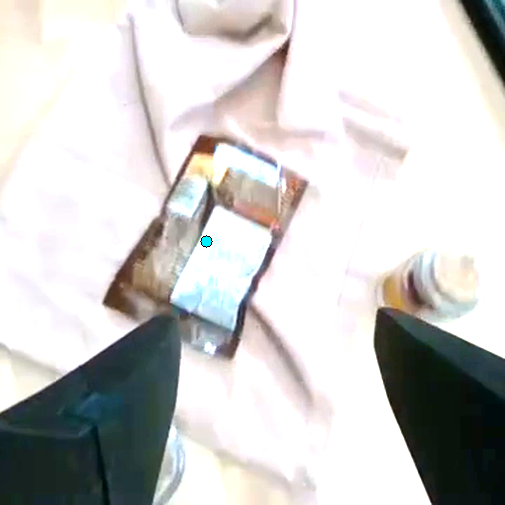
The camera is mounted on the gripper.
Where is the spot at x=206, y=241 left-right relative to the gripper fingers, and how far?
Best guess: 2.7 cm to the left.
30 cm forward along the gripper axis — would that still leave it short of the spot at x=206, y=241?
No.
